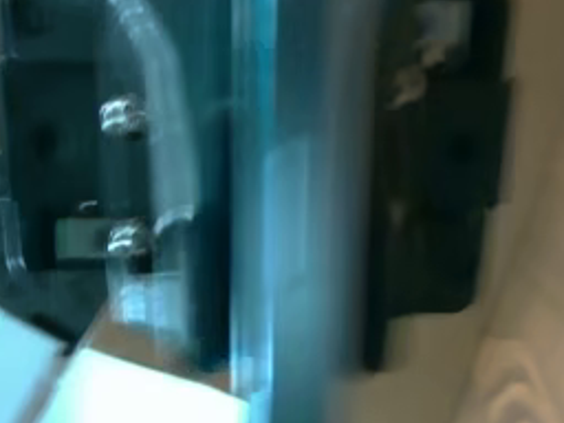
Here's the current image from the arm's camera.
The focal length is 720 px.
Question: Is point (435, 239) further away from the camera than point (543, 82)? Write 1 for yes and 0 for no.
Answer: 0

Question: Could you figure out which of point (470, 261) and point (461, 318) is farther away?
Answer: point (461, 318)

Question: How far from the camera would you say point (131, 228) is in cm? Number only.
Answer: 12.9

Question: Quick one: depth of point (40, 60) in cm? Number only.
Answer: 12.9

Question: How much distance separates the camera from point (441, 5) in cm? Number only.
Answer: 14.4

